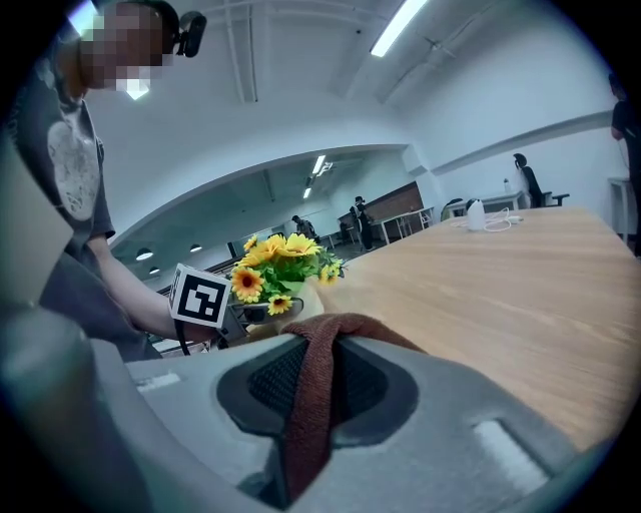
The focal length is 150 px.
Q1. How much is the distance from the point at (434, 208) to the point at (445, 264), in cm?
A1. 323.3cm

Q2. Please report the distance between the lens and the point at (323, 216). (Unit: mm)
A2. 5636mm

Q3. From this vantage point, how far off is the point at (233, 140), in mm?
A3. 1687mm

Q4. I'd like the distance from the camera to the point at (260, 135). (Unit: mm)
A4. 1773mm

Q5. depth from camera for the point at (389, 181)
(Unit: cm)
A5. 359.8cm

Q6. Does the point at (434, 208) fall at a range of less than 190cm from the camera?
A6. no

